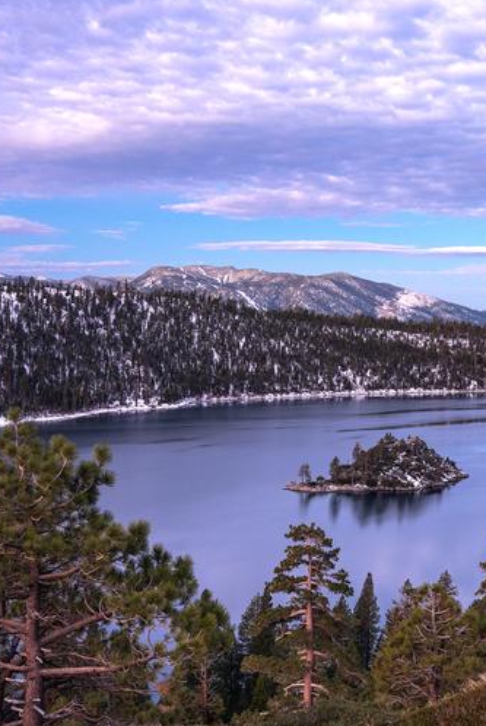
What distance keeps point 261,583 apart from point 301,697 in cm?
3825

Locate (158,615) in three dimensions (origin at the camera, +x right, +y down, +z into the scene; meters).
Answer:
(-1.54, 4.69, 12.73)

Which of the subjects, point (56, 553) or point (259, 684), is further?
point (259, 684)

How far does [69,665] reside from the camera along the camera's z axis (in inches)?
553

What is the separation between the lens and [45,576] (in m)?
13.3

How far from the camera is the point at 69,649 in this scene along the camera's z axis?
44.8ft

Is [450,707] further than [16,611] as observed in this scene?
No

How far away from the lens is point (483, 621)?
2895cm

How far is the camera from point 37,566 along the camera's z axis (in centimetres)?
1347

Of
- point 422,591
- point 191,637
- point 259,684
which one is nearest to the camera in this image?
point 191,637

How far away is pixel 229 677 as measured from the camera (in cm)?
4791

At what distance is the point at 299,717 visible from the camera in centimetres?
1720

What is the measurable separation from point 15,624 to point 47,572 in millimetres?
1087

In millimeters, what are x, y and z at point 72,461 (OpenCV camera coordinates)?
(-3318, 1978, 13736)

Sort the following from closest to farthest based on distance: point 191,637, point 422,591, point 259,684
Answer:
point 191,637 < point 422,591 < point 259,684

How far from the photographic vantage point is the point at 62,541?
41.8 ft

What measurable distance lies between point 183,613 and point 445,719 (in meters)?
5.13

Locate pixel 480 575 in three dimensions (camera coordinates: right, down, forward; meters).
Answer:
(23.57, 21.26, 67.18)

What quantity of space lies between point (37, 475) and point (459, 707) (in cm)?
841

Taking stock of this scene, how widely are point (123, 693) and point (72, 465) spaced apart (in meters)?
4.57

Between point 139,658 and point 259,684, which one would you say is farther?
point 259,684

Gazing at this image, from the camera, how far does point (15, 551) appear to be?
1322cm

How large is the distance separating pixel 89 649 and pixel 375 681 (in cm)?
1804
